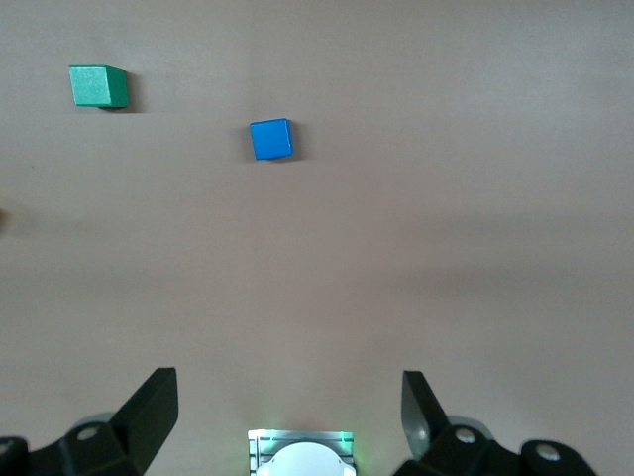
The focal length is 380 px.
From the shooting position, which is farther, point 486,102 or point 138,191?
point 138,191

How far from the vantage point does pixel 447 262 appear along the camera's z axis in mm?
616

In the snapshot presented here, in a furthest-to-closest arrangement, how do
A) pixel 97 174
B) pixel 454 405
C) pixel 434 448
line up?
1. pixel 454 405
2. pixel 97 174
3. pixel 434 448

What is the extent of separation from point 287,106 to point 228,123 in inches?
3.53

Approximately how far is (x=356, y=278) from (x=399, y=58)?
0.333m

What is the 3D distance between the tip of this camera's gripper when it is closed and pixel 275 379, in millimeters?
552

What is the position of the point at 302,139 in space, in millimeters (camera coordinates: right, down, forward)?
(-25, -147, 561)

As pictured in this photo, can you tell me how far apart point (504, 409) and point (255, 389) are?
0.457 m

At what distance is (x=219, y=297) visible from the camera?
63.3cm

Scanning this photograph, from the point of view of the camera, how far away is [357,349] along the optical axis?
0.661m

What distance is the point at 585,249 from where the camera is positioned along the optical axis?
610 mm

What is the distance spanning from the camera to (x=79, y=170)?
0.574 m

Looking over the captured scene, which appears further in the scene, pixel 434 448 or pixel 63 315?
pixel 63 315

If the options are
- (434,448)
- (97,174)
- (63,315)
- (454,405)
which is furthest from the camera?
(454,405)

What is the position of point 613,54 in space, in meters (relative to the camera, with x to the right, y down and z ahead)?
(0.409, -0.258, 0.529)

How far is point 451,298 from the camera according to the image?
63.4 cm

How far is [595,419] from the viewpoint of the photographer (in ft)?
2.311

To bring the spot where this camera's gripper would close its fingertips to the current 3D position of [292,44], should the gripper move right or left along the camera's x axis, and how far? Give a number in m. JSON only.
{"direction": "left", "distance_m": 0.026}

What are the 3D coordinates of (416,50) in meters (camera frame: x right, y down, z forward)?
(0.134, -0.262, 0.528)

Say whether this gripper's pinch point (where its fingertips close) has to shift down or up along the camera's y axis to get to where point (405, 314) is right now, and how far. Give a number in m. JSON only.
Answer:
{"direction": "down", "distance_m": 0.066}

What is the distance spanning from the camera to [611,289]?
2.066 ft

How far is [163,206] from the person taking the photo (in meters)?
0.590

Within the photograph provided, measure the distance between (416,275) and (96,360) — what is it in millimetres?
572

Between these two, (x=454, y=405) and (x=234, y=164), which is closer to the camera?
(x=234, y=164)

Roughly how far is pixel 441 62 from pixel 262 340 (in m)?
0.513

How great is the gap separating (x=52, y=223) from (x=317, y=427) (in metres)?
0.570

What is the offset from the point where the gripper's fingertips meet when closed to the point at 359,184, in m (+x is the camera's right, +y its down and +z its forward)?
(0.071, -0.142, 0.417)
